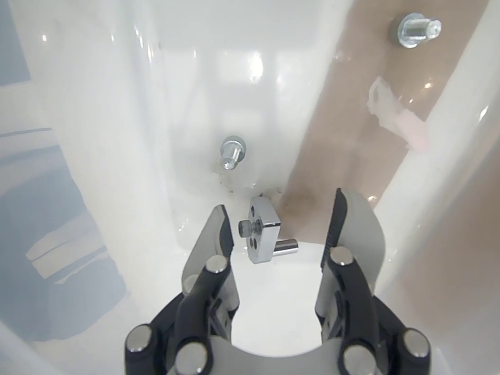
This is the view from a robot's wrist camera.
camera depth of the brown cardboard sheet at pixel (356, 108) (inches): 4.6
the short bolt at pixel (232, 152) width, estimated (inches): 0.5
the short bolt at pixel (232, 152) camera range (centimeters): 12.1
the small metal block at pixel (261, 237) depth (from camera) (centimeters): 12.7
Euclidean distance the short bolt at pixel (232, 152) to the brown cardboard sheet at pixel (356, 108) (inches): 2.6
